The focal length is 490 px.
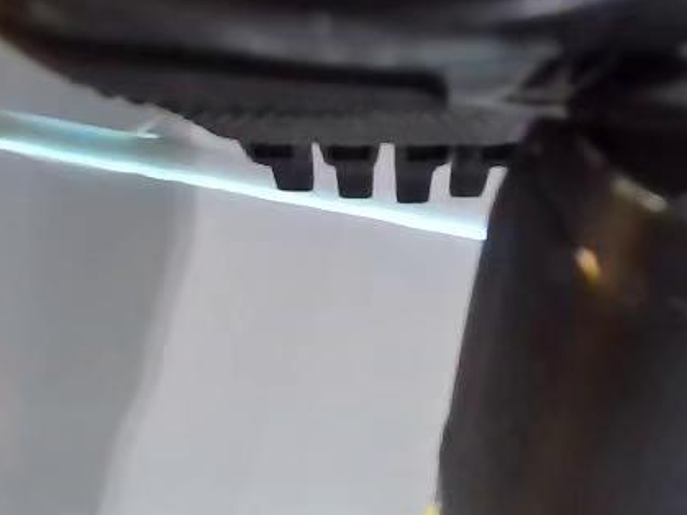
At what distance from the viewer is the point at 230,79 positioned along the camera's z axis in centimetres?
5.9

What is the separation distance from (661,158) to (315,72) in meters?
0.038

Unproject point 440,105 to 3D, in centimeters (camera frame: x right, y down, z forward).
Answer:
(1.3, -2.0, 6.3)

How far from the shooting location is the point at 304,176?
0.130 m

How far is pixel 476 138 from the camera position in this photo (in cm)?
7.3

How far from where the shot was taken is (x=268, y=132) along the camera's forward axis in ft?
0.268

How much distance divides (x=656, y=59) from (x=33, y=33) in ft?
0.213

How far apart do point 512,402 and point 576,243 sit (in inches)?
0.80

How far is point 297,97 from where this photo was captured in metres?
0.065

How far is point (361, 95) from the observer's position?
0.207 ft

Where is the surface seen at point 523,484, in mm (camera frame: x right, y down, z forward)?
(20, 25, 54)

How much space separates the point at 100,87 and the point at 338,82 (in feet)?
0.093

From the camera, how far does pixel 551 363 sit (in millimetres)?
50

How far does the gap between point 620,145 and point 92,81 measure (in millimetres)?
59

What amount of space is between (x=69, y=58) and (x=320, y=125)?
3.3 centimetres

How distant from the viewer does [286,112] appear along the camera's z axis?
72 mm

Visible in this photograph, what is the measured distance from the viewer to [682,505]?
0.044m

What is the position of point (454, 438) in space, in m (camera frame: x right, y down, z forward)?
(0.015, 0.024, 0.065)
